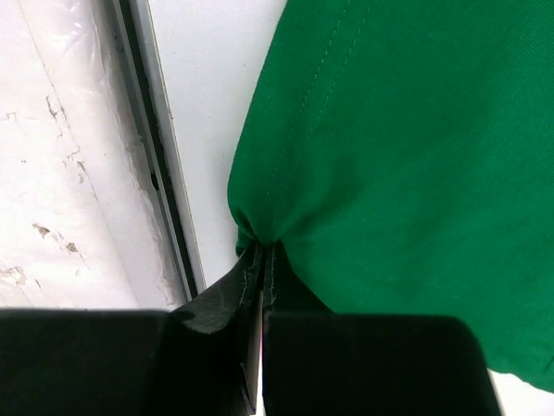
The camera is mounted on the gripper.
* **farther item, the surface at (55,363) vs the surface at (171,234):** the surface at (171,234)
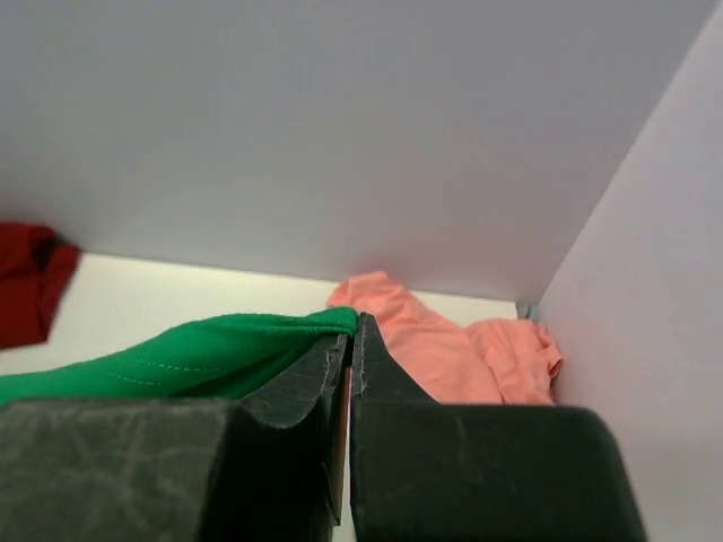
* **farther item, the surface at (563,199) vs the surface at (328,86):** the surface at (563,199)
